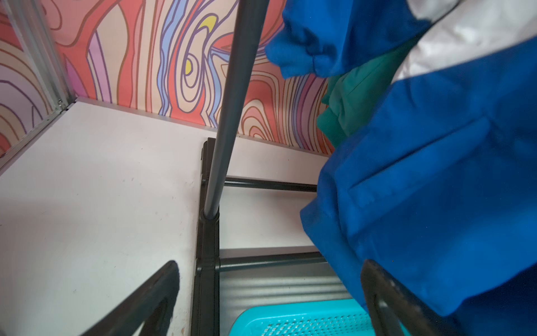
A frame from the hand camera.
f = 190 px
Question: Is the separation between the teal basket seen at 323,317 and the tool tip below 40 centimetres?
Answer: Yes

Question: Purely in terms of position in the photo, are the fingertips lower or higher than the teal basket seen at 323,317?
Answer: Higher

